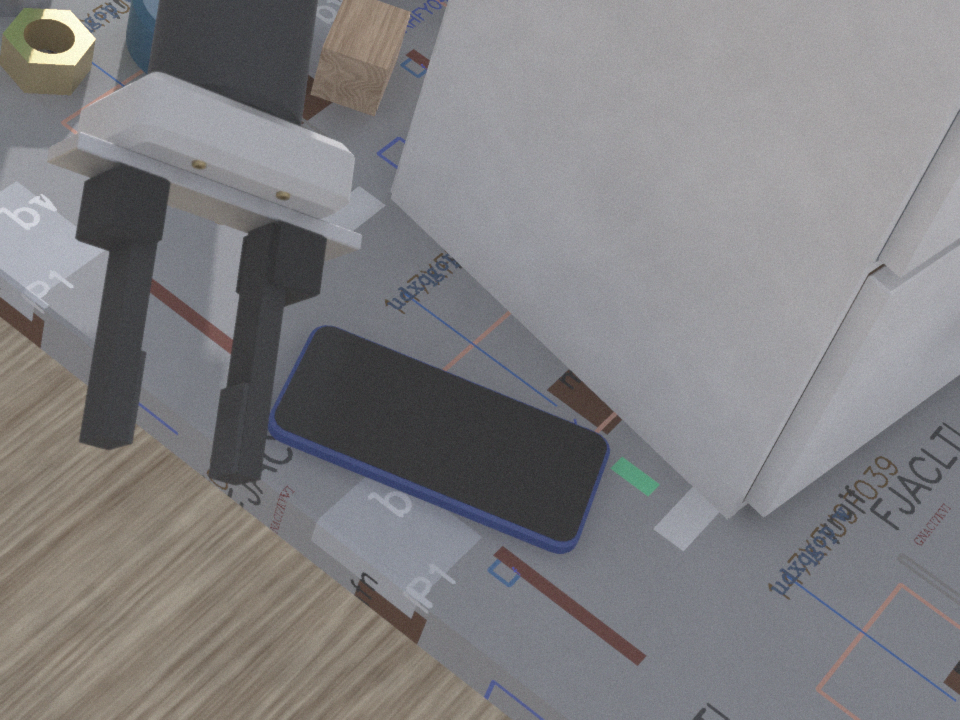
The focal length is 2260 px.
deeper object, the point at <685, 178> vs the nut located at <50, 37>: the nut located at <50, 37>
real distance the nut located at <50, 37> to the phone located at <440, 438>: 292 millimeters
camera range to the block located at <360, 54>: 1117 millimeters
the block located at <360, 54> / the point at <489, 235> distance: 125 millimeters
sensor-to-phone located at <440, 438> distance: 1005 millimeters
